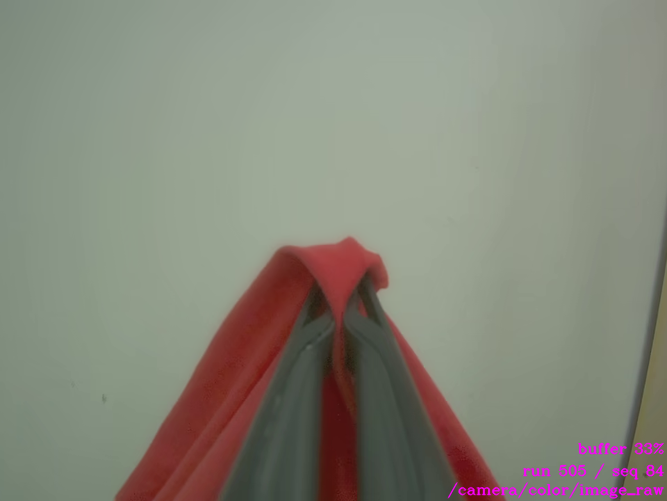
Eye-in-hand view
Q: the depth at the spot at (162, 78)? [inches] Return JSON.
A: {"answer_in": 14.2}
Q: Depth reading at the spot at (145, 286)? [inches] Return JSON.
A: {"answer_in": 13.9}
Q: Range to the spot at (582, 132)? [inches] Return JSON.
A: {"answer_in": 22.2}
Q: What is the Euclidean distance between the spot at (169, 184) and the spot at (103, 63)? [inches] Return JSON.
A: {"answer_in": 5.2}
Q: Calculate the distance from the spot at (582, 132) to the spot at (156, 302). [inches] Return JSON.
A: {"answer_in": 27.2}
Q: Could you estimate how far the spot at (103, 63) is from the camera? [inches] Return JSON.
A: {"answer_in": 13.3}
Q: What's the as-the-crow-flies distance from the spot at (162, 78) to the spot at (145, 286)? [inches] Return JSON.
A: {"answer_in": 8.7}
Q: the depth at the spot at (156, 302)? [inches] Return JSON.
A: {"answer_in": 14.2}
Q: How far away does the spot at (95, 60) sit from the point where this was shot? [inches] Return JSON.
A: {"answer_in": 13.2}
